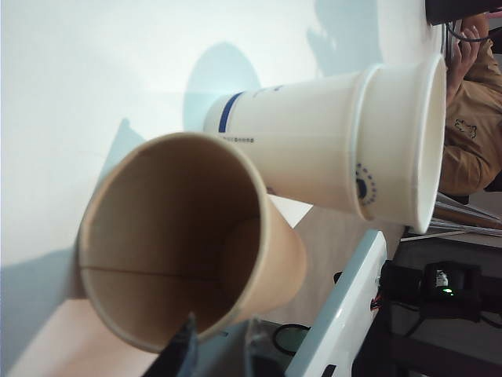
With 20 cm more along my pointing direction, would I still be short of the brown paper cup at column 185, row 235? no
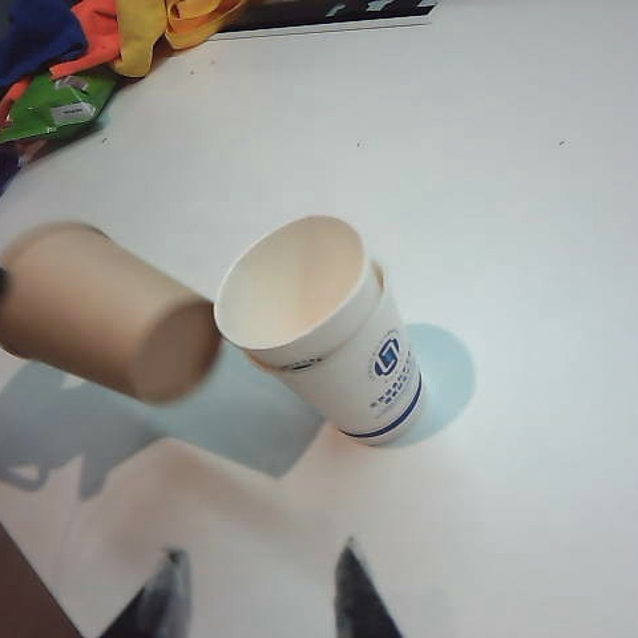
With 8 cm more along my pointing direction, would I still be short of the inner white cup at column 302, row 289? yes
